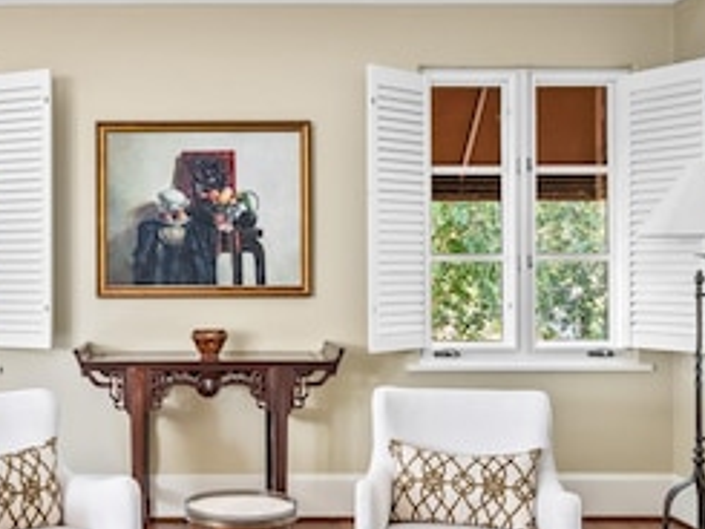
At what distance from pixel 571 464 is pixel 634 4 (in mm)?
2312

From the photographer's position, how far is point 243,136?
4.65 meters

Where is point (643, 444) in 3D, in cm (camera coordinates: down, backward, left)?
(90, -501, -140)

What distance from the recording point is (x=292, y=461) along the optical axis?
4.70 metres

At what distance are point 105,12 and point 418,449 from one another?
268 cm

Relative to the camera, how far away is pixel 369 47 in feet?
15.7

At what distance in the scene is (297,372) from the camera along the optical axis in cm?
428

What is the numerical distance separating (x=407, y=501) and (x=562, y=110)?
8.31 ft

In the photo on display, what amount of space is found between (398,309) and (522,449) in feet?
4.49

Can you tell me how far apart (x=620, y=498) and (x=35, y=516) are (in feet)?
10.1

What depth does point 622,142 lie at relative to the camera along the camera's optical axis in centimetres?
501

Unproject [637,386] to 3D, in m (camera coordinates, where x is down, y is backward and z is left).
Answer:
(0.61, -5.01, -1.38)

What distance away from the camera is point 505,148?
16.3ft

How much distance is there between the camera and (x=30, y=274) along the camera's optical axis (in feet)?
14.3

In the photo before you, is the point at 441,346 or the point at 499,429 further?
the point at 441,346

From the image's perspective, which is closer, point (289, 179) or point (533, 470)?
point (533, 470)

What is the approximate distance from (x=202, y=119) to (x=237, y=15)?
54 centimetres

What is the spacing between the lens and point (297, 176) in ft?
15.4

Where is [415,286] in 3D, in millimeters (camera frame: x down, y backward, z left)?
(107, -4738, -286)

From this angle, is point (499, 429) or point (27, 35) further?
point (27, 35)

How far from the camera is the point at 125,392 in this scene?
13.9ft
